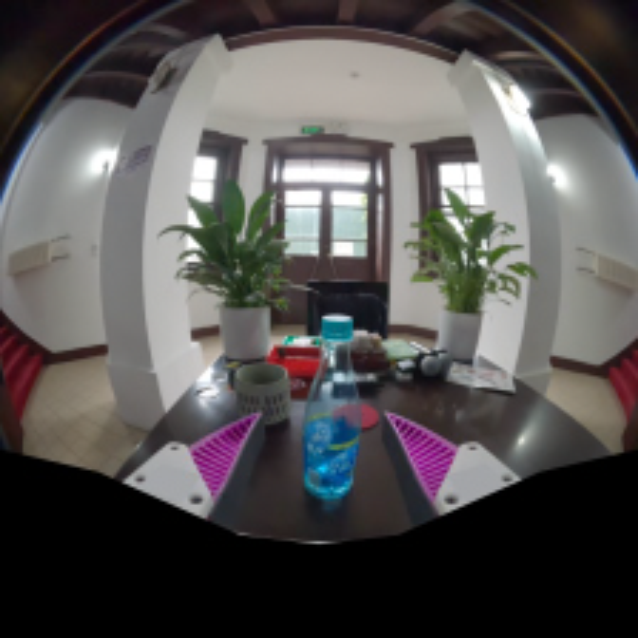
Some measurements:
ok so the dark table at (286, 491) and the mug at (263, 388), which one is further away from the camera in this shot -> The mug
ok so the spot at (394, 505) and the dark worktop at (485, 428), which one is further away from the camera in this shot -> The dark worktop at (485, 428)
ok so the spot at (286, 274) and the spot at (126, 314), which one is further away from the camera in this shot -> The spot at (286, 274)
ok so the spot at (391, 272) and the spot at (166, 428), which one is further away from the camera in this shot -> The spot at (391, 272)
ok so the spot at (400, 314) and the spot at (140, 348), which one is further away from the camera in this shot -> The spot at (400, 314)
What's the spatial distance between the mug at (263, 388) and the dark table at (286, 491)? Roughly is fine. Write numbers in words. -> Seventeen centimetres
